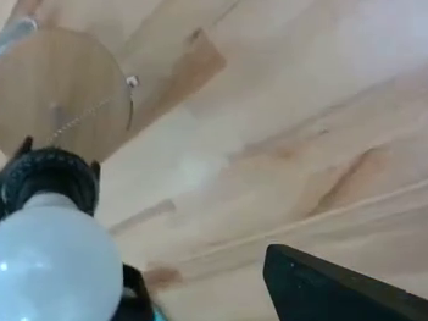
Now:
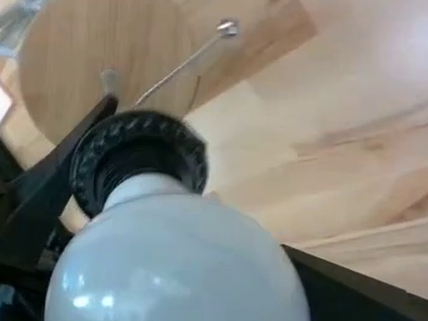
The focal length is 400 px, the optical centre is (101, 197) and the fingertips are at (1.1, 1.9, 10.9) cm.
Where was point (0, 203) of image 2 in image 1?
out of view
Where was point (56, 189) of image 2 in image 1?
out of view
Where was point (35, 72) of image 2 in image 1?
out of view
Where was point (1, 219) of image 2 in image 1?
out of view
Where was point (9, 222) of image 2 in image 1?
out of view
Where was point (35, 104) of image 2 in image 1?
out of view
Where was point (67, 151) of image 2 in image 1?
[2, 178]
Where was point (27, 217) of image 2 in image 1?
out of view
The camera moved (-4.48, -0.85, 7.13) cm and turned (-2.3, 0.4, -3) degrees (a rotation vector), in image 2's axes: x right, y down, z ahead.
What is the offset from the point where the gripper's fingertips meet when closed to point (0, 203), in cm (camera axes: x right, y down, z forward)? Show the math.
Same point in image 1: out of view, so can't triangulate
Depth ≈ 17.9 cm
Right of the camera = (x − centre x) × depth / focal length = (0 − 101) × 17.9 / 400 = -4.5 cm
Down from the camera = (y − centre y) × depth / focal length = (203 − 197) × 17.9 / 400 = 0.3 cm
From the fingertips = (right, down, depth) − fingertips = (-4.5, 0.3, 17.9) − (1.1, 1.9, 10.9) = (-5.6, -1.6, 7.0) cm
Would the fingertips close on that exact spot? no
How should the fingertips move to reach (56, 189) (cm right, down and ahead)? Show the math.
Same point in image 1: out of view, so can't triangulate
Depth ≈ 16.8 cm
Right of the camera = (x − centre x) × depth / focal length = (56 − 101) × 16.8 / 400 = -1.9 cm
Down from the camera = (y − centre y) × depth / focal length = (189 − 197) × 16.8 / 400 = -0.3 cm
From the fingertips = (right, down, depth) − fingertips = (-1.9, -0.3, 16.8) − (1.1, 1.9, 10.9) = (-3.0, -2.2, 5.9) cm
Would the fingertips close on that exact spot? no
